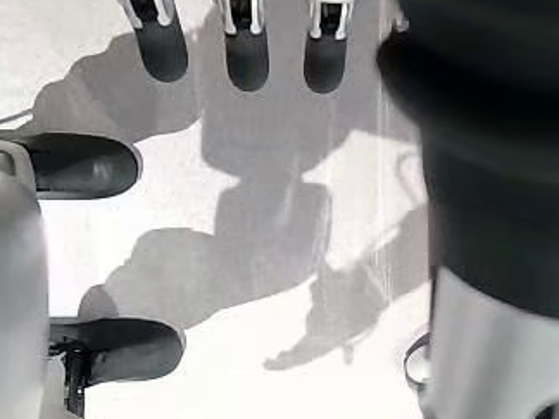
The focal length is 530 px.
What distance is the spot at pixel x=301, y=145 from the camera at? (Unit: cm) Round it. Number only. 66
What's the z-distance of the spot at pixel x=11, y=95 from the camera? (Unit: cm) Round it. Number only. 56
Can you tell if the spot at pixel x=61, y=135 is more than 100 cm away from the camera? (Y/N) N
